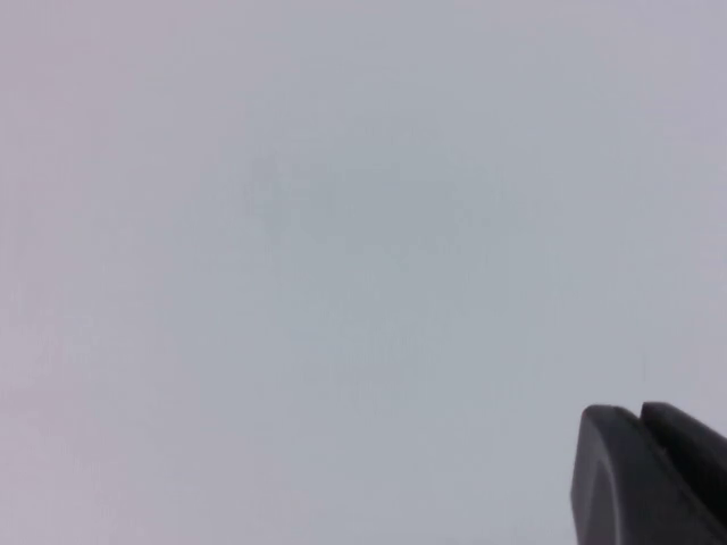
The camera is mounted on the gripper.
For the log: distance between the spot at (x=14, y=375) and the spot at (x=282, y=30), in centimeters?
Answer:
roughly 25.4 centimeters
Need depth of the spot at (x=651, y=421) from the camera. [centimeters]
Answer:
roughly 10.6 centimeters
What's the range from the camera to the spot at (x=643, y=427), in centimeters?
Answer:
roughly 10.2 centimeters
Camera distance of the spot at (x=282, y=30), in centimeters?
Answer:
roughly 40.0 centimeters
